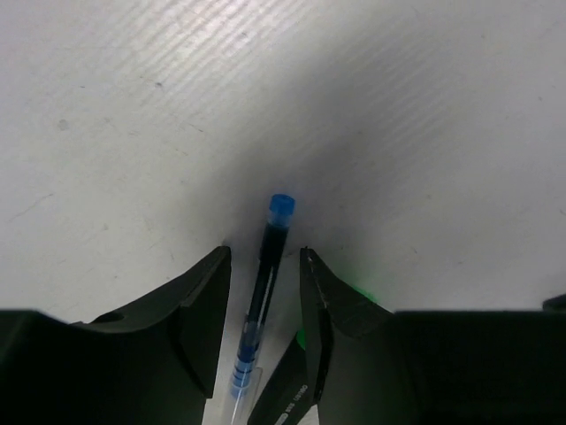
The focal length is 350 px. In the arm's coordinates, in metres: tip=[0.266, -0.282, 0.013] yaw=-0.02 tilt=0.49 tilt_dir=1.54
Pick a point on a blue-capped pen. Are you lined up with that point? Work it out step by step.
Blue-capped pen: pixel (263, 283)
Spot straight below the gripper: (263, 254)
Gap right in the picture ≈ -0.001 m
Gap up in the picture ≈ -0.013 m
Picture right, in the arm's axes = (cos(yaw), sin(yaw)) = (cos(-0.02), sin(-0.02)) = (1.000, -0.020)
Picture up, in the arm's axes = (-sin(yaw), cos(yaw)) = (0.020, 1.000)
Move = gap right * picture right + gap up * picture up = -0.001 * (1.000, -0.020) + (-0.013) * (0.020, 1.000) = (-0.001, -0.013) m
Target = tip + move = (0.266, -0.282) + (-0.001, -0.013) = (0.265, -0.295) m
Distance to move = sqrt((-0.001)^2 + (-0.013)^2) = 0.013 m
Lined up (within 0.02 m)? 0.013 < 0.02, so yes
